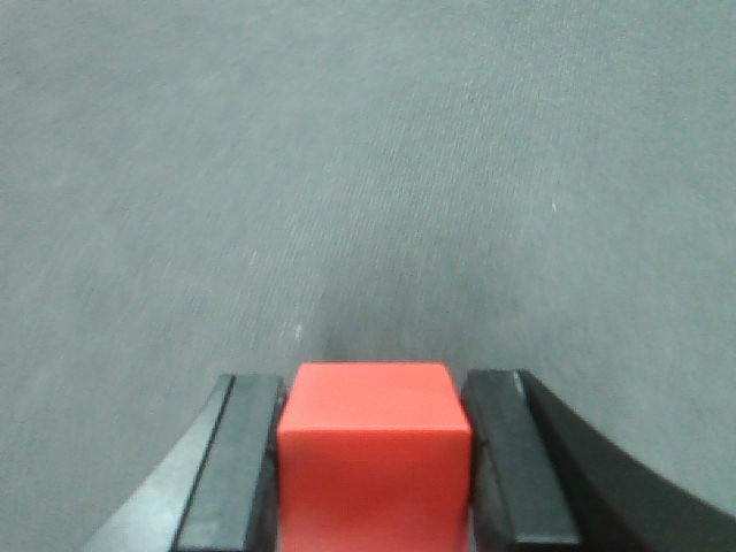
Prompt: Depth estimate for the spot at (335, 62), please.
Response: Roughly 13.1 inches.

Prompt: What distance is the spot at (258, 211) from the camera at?
Response: Maybe 11.7 inches.

Prompt: How far would I have to move to get from the spot at (104, 355) to the spot at (258, 211) in a straight line?
Response: I get 4.0 inches.

Prompt: distance camera the spot at (459, 214)
Response: 11.7 inches.

Prompt: How far back from the lens is the spot at (730, 236)?
Response: About 11.4 inches from the camera.

Prompt: Depth reading at the spot at (282, 69)?
Response: I'd say 13.0 inches.

Prompt: Need depth of the spot at (104, 355) from the camera.
Response: 10.5 inches.

